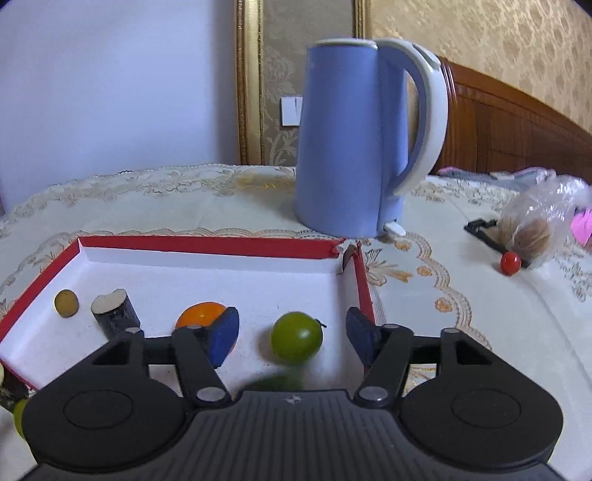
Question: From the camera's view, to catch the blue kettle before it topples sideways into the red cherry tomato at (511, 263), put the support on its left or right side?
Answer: Right

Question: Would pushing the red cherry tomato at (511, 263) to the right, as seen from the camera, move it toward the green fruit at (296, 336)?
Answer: No

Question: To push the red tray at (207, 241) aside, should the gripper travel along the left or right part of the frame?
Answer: Left

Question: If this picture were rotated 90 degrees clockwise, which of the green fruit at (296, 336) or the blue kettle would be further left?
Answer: The green fruit

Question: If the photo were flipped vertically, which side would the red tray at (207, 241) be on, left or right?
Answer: Left

